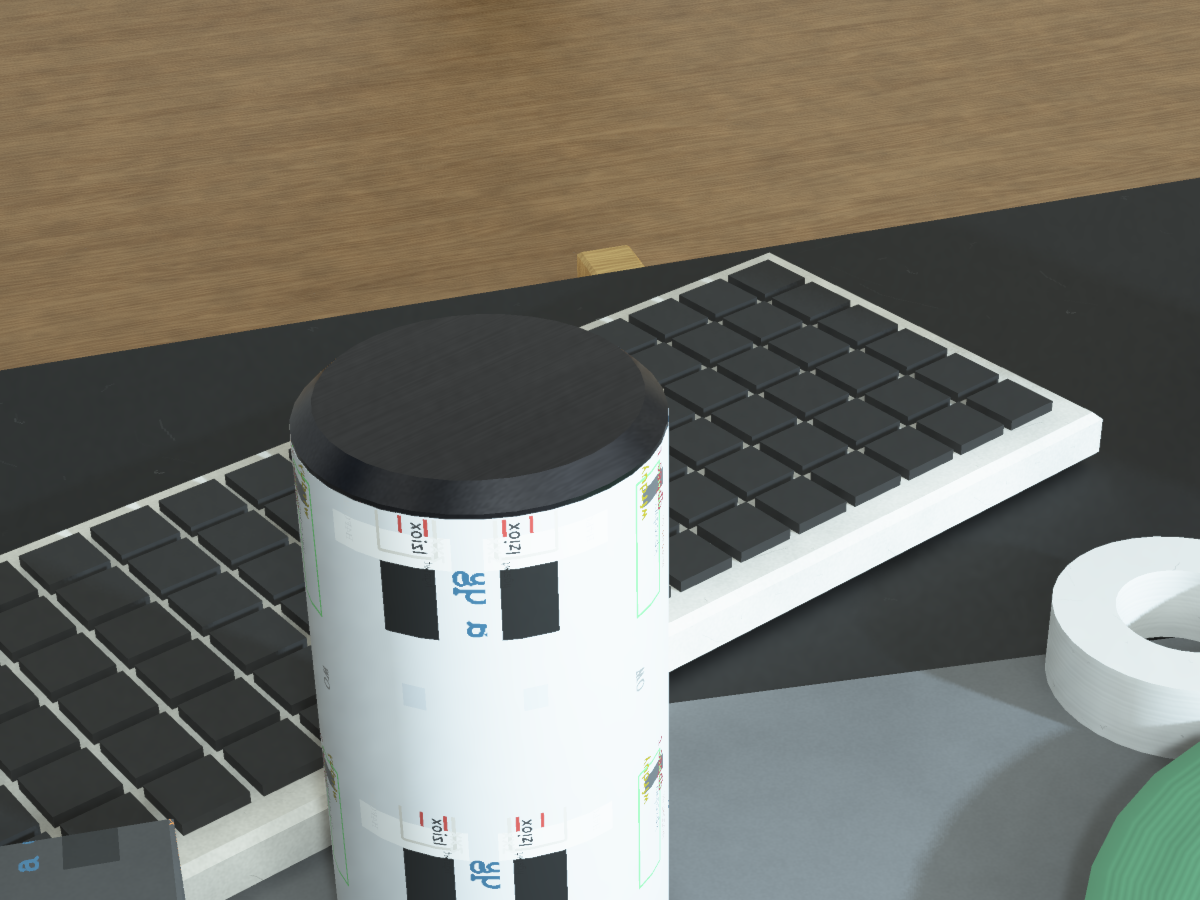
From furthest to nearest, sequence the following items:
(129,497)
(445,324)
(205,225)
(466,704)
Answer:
1. (205,225)
2. (129,497)
3. (445,324)
4. (466,704)

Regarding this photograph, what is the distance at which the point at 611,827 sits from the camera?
1.327ft

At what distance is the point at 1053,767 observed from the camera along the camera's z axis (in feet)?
1.594

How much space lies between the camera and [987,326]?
663mm

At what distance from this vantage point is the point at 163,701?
1.601 ft

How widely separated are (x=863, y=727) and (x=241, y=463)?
0.179m

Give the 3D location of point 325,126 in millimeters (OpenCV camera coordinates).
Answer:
(-386, -455, 3123)

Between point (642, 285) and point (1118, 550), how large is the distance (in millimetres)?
212

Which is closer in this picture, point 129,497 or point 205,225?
point 129,497

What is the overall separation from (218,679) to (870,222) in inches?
94.59

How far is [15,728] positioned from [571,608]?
0.161m

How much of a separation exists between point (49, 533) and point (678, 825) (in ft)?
0.650

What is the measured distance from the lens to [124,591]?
0.519 m

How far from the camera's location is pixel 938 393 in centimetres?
59.3

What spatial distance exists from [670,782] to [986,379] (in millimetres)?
172

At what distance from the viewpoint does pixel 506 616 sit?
37.0cm

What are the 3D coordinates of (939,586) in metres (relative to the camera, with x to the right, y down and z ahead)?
(0.084, 0.034, 0.548)

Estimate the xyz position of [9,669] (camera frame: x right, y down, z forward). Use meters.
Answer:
(-0.131, 0.049, 0.494)

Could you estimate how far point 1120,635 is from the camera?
0.495 metres

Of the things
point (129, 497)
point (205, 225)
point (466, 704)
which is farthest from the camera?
point (205, 225)

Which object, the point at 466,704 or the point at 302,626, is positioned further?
the point at 302,626

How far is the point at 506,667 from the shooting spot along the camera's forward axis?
1.233 ft
